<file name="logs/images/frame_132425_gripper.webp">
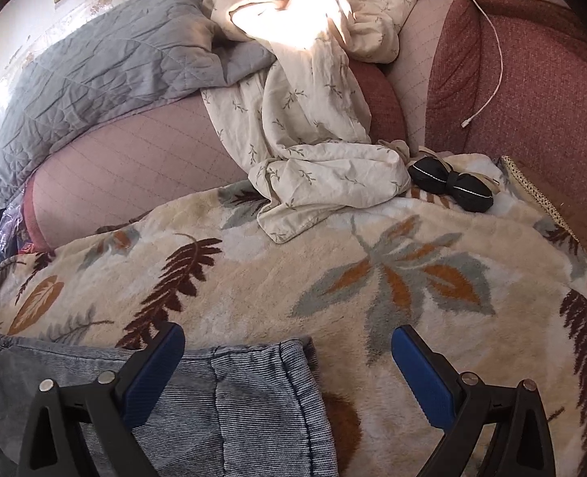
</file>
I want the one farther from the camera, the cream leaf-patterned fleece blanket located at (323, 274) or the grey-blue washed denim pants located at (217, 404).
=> The cream leaf-patterned fleece blanket
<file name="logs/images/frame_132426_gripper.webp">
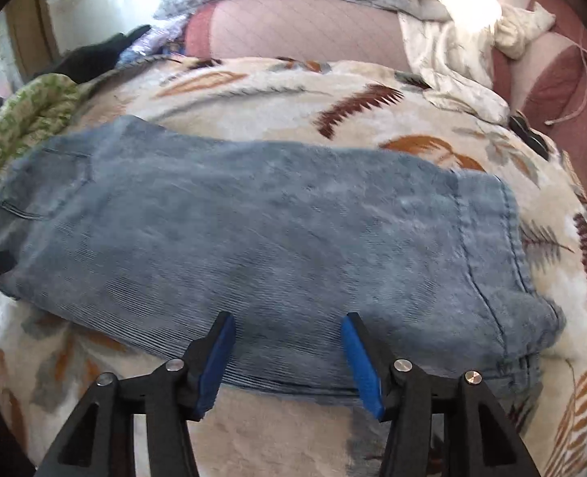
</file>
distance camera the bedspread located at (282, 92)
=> 308 mm
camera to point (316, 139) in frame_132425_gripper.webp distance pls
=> 293 mm
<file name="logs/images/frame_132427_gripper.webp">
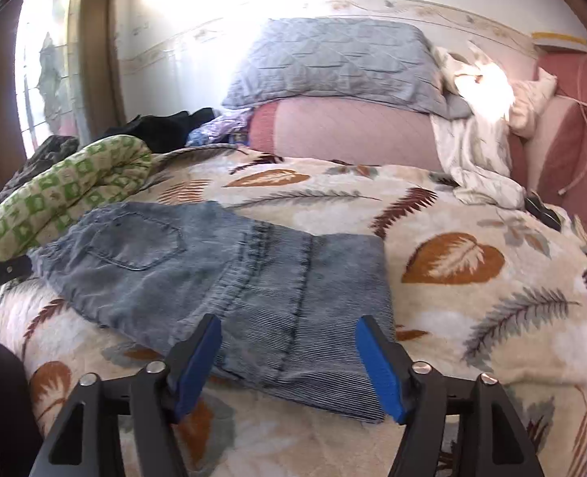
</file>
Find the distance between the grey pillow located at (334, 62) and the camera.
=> 497 mm
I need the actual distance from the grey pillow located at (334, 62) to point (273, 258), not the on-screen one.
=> 528 mm
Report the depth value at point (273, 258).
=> 256 mm
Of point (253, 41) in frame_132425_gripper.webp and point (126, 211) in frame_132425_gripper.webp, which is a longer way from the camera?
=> Point (126, 211) in frame_132425_gripper.webp
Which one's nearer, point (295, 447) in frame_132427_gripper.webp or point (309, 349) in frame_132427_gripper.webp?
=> Point (295, 447) in frame_132427_gripper.webp
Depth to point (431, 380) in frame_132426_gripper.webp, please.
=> 66 mm
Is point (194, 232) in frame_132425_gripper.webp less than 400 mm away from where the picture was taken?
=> Yes
